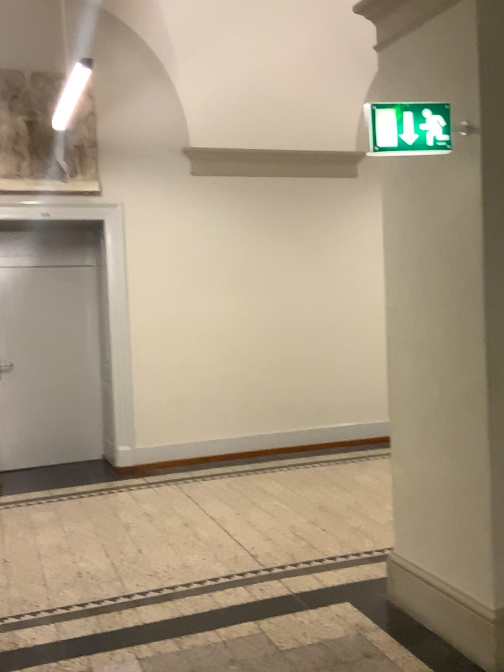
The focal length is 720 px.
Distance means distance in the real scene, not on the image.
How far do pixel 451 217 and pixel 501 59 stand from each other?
67cm

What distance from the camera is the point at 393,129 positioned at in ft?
9.48

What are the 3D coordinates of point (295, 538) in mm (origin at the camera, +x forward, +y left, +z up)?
(4581, -277, -1282)

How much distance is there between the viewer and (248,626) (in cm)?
348

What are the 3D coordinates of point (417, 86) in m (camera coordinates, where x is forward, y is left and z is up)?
(3.28, -0.76, 1.15)

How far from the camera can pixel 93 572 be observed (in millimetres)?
4115

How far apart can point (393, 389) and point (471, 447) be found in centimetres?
62

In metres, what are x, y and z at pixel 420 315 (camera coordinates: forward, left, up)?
(3.36, -0.79, 0.10)

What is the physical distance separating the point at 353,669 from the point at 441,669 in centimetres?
36

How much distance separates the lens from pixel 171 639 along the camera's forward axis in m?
3.36

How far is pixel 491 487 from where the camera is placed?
299cm

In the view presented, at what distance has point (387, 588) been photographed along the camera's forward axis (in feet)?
12.7

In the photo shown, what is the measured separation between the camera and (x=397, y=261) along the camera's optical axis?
3566 millimetres

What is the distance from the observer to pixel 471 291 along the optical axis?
10.0 ft

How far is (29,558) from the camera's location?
4311mm
